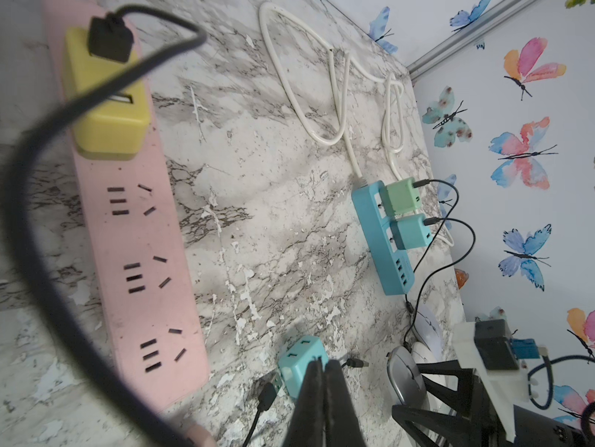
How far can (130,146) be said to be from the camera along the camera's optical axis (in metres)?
0.141

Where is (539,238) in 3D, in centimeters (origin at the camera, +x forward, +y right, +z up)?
(53.3, 56.2, -3.2)

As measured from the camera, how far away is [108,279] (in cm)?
14.1

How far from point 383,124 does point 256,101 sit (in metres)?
0.293

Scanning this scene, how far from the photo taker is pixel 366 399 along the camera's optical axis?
29.6 centimetres

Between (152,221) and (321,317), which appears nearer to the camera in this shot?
(152,221)

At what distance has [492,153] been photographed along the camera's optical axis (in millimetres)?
586

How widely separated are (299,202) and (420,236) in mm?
175

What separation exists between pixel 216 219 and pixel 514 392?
0.281 meters

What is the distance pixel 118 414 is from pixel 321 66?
16.11 inches

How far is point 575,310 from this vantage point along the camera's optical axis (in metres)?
0.496

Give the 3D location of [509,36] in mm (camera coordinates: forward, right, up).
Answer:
(546, 492, 404)

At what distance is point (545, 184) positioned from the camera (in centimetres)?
51.9

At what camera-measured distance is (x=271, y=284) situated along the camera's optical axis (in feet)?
0.787

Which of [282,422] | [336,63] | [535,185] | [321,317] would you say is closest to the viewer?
[282,422]

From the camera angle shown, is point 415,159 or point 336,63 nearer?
point 336,63

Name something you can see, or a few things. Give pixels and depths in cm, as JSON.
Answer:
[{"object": "pink strip", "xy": [142, 251], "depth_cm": 15.5}]

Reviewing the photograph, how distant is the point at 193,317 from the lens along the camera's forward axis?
168 mm
